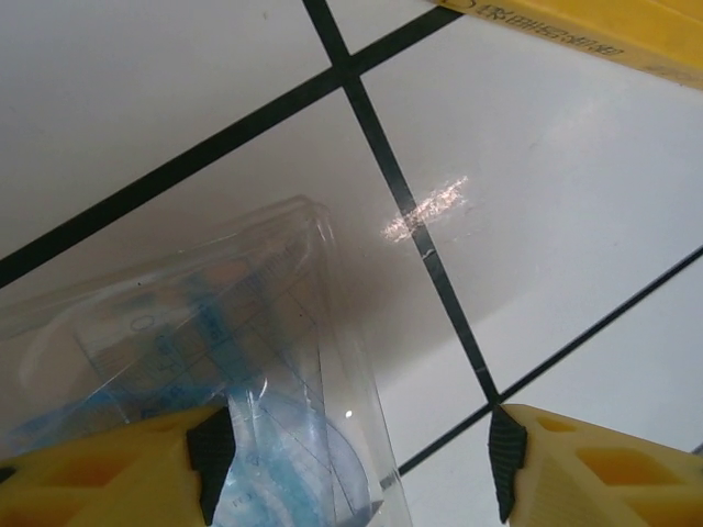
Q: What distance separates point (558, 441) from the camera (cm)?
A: Around 7.2 cm.
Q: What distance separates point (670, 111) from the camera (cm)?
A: Around 11.2 cm.
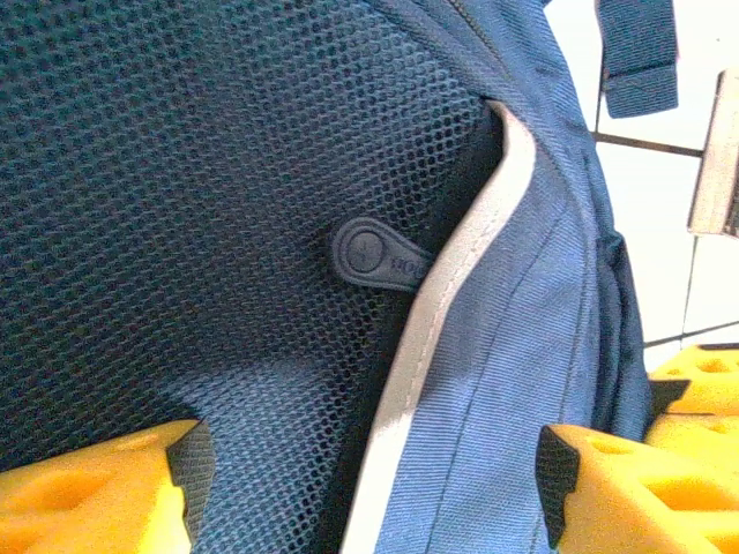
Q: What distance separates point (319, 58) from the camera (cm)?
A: Around 8.9 cm.
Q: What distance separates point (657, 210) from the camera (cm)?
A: Around 22.3 cm.
